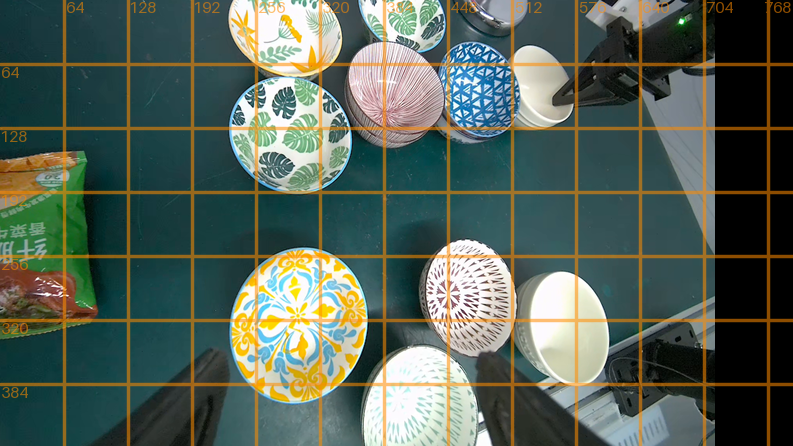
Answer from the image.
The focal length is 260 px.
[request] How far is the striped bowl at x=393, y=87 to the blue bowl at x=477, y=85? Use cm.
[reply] approx. 12.8 cm
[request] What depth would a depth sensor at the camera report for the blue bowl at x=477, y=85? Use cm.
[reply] approx. 36.4 cm
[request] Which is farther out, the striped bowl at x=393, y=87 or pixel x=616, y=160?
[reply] pixel x=616, y=160
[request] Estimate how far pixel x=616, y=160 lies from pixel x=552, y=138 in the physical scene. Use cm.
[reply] approx. 14.5 cm
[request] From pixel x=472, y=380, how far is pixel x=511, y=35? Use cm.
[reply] approx. 52.7 cm
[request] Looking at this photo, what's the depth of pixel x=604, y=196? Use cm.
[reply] approx. 44.8 cm
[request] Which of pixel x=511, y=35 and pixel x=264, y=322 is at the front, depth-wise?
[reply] pixel x=264, y=322
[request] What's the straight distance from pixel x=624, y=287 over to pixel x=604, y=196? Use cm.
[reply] approx. 13.8 cm
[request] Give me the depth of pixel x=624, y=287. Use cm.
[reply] approx. 42.0 cm
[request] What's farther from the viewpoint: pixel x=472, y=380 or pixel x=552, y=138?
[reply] pixel x=552, y=138
